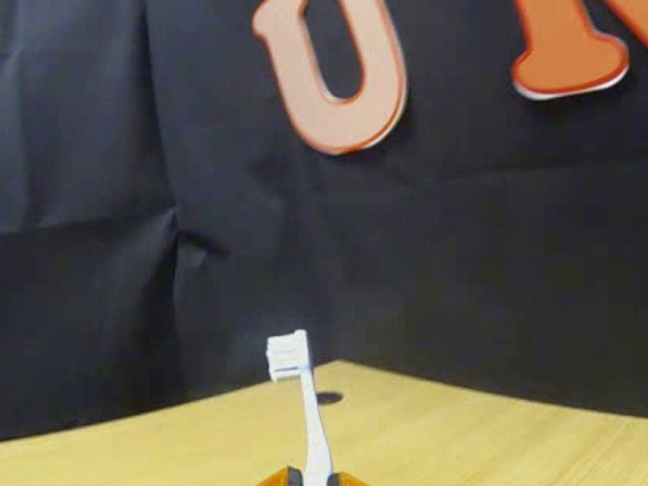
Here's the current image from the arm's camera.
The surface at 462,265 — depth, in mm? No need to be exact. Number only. 578
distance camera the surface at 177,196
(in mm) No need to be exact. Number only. 906
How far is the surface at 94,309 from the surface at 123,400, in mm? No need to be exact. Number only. 209
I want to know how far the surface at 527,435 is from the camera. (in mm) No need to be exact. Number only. 458
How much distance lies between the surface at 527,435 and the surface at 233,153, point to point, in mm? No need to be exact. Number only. 654
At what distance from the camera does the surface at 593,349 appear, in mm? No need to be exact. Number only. 466
